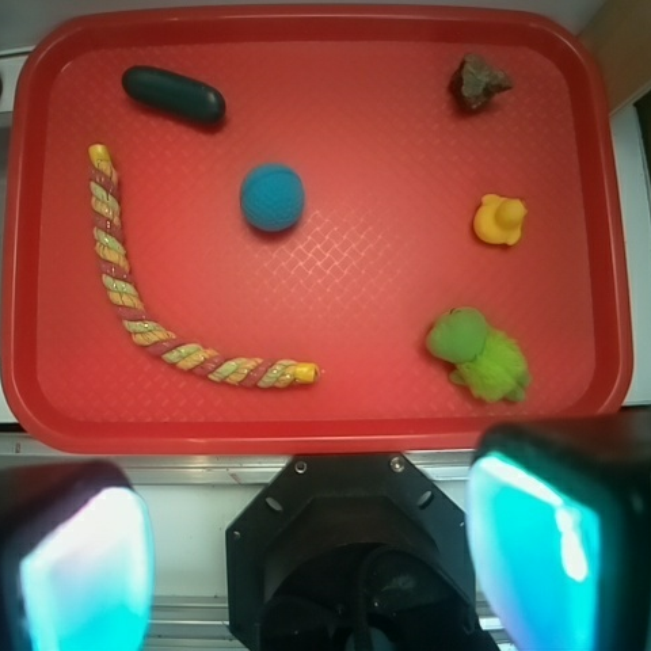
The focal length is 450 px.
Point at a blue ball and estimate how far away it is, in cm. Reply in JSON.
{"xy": [273, 197], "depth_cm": 25.4}
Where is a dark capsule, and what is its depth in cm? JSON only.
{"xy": [174, 96], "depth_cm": 26.6}
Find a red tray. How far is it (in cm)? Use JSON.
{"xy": [307, 422], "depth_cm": 26.6}
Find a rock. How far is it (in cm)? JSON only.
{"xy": [479, 83], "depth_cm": 26.4}
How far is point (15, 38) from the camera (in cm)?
27.7
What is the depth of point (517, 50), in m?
0.29
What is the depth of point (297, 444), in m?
0.26
